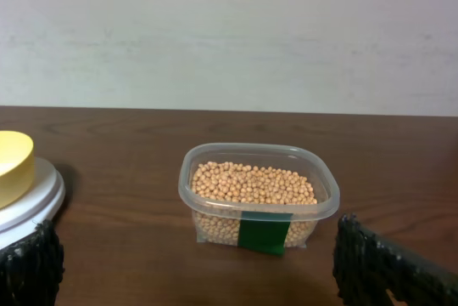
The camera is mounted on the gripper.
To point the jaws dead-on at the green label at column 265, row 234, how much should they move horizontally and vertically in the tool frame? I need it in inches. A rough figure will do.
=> Right: 3 inches and down: 5 inches.
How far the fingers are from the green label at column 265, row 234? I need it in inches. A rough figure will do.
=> 8 inches.
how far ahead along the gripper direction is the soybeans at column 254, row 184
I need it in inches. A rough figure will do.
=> 7 inches.
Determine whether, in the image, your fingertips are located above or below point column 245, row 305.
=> Above.
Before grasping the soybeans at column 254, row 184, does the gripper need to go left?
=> Nope.
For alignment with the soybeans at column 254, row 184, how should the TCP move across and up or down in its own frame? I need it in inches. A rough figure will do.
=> Right: 3 inches and down: 3 inches.
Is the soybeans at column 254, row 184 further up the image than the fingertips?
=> Yep.
